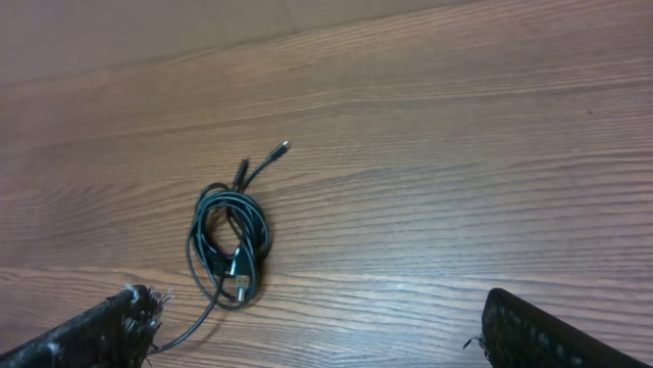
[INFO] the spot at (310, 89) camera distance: 46.3cm
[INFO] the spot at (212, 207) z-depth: 36.8cm
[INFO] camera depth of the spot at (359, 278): 33.3cm
